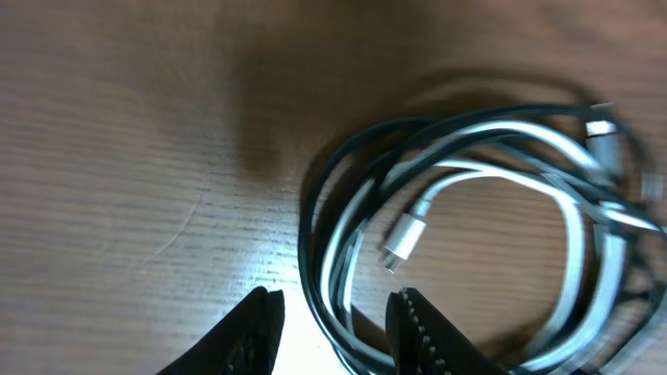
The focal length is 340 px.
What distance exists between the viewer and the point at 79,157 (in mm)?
122

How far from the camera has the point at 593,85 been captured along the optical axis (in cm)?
14.1

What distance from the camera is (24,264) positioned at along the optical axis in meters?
0.128

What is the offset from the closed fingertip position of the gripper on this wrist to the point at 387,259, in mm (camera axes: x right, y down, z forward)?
(23, -2, 52)

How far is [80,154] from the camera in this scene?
12.2cm

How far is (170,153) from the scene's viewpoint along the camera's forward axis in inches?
4.96

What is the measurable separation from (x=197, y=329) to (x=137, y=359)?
0.029 meters

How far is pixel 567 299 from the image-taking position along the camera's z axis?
0.163 metres

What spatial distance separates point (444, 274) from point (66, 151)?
15.9 cm

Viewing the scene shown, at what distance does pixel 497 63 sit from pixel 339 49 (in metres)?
0.064

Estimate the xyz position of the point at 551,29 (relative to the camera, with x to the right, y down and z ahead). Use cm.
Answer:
(8.6, -6.3, 13.4)

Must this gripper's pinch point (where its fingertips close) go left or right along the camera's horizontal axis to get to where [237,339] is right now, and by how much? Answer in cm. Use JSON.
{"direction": "left", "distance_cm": 1.9}

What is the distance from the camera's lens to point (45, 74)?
115mm

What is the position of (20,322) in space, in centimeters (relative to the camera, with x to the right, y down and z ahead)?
(-12.5, 5.3, 13.3)

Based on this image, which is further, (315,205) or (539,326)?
(539,326)

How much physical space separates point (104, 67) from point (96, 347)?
0.112 m

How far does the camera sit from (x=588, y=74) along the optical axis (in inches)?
5.50

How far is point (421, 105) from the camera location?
13.4 centimetres

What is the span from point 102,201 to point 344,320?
0.352 feet

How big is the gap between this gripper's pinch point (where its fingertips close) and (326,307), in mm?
49

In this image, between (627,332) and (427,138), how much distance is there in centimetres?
15.5

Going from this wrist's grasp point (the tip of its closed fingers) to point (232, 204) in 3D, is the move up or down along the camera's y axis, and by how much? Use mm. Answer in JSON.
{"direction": "up", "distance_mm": 27}

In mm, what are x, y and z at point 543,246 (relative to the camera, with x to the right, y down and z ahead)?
(96, 27, 155)

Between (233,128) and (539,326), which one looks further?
(539,326)
